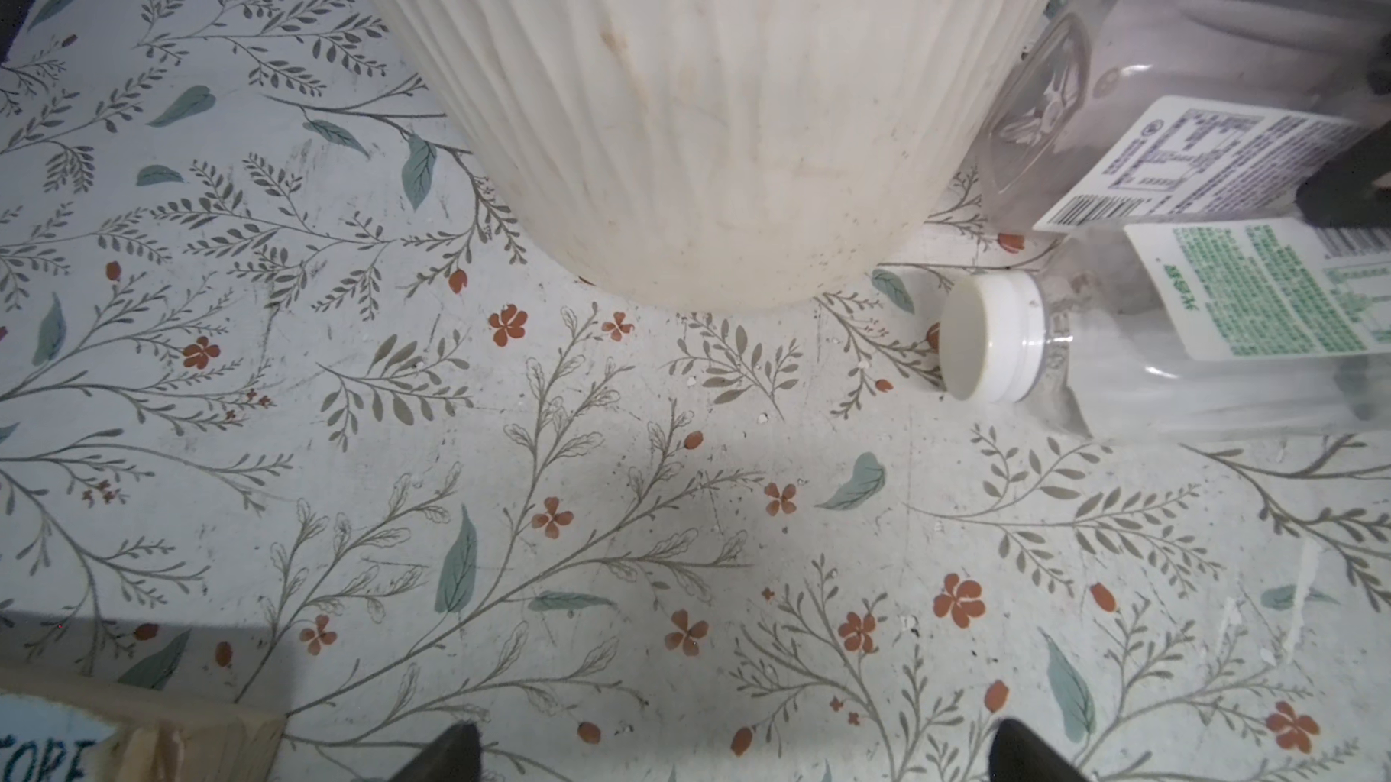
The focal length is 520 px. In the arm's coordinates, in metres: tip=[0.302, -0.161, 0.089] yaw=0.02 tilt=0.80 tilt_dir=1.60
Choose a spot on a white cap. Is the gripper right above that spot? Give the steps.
White cap: pixel (993, 322)
Going straight down, the gripper lands at: (735, 704)
Gap right in the image ~ 0.082 m
Gap up in the image ~ 0.106 m
Image right, in the arm's axes = (cos(yaw), sin(yaw)) = (cos(0.02), sin(0.02)) = (1.000, 0.020)
Image up, in the arm's axes = (-sin(yaw), cos(yaw)) = (-0.020, 1.000)
Move = gap right * image right + gap up * image up = 0.082 * (1.000, 0.020) + 0.106 * (-0.020, 1.000) = (0.080, 0.108) m
Goal = tip + move = (0.302, -0.161) + (0.080, 0.108) = (0.382, -0.053) m
Distance to move = sqrt(0.080**2 + 0.108**2) = 0.134 m
Lined up (within 0.02 m)? 0.134 >= 0.02, so no
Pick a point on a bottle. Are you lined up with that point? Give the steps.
Bottle: pixel (1064, 338)
Going straight down, the gripper lands at: (735, 704)
Gap right in the image ~ 0.105 m
Gap up in the image ~ 0.102 m
Image right, in the arm's axes = (cos(yaw), sin(yaw)) = (cos(0.02), sin(0.02)) = (1.000, 0.020)
Image up, in the arm's axes = (-sin(yaw), cos(yaw)) = (-0.020, 1.000)
Move = gap right * image right + gap up * image up = 0.105 * (1.000, 0.020) + 0.102 * (-0.020, 1.000) = (0.103, 0.104) m
Goal = tip + move = (0.302, -0.161) + (0.103, 0.104) = (0.405, -0.057) m
Distance to move = sqrt(0.103**2 + 0.104**2) = 0.146 m
Lined up (within 0.02 m)? 0.146 >= 0.02, so no
